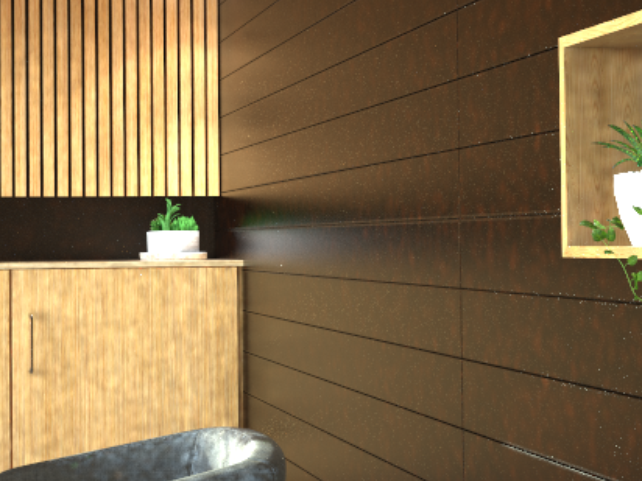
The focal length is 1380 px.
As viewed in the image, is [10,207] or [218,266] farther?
[10,207]

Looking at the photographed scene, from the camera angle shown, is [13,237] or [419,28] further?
[13,237]

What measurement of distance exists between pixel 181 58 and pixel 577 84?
5124mm

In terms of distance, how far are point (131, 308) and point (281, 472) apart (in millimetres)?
4561

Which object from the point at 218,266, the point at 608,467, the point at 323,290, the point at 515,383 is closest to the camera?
the point at 608,467

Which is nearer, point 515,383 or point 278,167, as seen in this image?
point 515,383

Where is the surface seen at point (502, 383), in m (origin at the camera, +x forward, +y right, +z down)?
(4.09, 0.52, 0.42)

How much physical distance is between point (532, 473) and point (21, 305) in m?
3.91

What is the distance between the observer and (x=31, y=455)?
7.17 meters

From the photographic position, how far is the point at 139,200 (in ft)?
26.7

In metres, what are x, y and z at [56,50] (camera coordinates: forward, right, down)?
(7.82, -1.52, -1.09)

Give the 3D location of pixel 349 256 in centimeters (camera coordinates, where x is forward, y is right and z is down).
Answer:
(555, 11, 6)

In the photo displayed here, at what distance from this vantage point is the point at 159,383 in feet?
24.1

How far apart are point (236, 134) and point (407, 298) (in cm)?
295

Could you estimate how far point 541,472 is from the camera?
3.84m

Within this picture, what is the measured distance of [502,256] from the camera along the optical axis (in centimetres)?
408

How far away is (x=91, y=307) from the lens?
7257 mm

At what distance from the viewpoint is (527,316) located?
12.8 feet

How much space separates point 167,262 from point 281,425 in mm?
1201

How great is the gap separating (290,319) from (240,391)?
115 cm

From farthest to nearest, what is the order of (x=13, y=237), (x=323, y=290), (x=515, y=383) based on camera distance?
(x=13, y=237), (x=323, y=290), (x=515, y=383)

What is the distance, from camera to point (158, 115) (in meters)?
7.97

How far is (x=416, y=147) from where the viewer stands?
4775 mm
